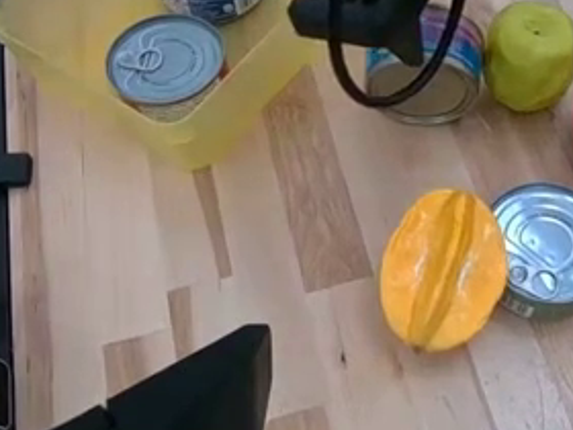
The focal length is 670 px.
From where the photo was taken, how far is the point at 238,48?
0.553 m

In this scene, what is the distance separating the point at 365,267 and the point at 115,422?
1.237 ft

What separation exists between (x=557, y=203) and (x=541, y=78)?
3.73 inches

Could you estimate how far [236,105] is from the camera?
18.89 inches

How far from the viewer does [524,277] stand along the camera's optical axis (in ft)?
1.279

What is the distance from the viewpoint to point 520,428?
1.234 feet

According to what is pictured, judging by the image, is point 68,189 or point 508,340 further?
point 68,189

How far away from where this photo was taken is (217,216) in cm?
47.7

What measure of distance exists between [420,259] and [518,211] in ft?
0.266

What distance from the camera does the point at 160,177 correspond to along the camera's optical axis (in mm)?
500

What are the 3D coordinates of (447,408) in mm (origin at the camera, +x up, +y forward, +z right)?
(-117, 389, 97)

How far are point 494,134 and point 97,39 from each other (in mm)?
324

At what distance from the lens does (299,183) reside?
0.483 m

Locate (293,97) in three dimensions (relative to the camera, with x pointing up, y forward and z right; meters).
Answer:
(0.090, 0.522, 0.008)

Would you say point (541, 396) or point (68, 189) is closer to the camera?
point (541, 396)

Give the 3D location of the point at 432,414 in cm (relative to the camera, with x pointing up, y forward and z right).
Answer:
(-12.0, 38.8, 8.8)

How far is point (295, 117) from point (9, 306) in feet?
0.767

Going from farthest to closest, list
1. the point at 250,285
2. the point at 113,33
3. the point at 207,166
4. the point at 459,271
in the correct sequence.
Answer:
the point at 113,33 > the point at 207,166 > the point at 250,285 > the point at 459,271

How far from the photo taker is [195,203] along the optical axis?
19.08 inches

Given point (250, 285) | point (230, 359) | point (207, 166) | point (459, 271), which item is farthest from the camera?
point (207, 166)

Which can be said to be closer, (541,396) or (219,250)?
(541,396)

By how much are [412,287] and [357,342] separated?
6.2 cm

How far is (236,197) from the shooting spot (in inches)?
19.03
